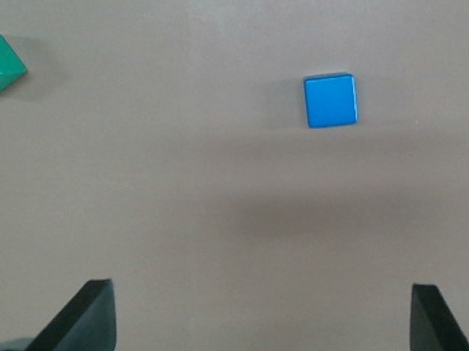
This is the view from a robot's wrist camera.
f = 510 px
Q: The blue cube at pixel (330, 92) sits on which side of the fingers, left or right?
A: From what I can see, right.
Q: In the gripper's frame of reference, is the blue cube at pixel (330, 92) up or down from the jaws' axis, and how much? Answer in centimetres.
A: The gripper should go 3.8 centimetres up.
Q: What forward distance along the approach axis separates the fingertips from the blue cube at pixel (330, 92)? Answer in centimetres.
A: Around 34.8 centimetres to go.
